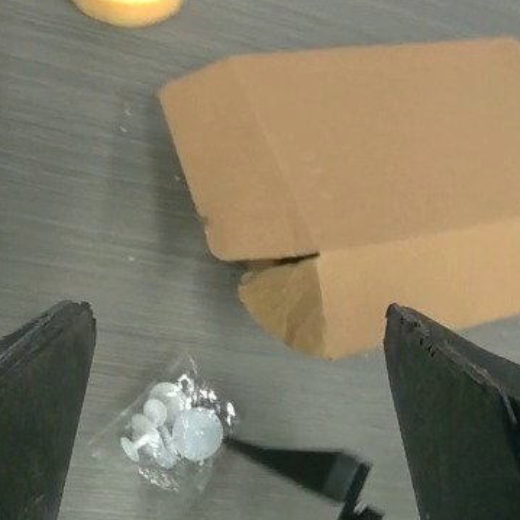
Viewed in portrait after a clockwise quarter-turn, does the yellow tape roll lie toward the top or bottom?
top
If this photo were placed immediately to the left of another photo, would the yellow tape roll be closer to the join than to this photo's outer edge?
no
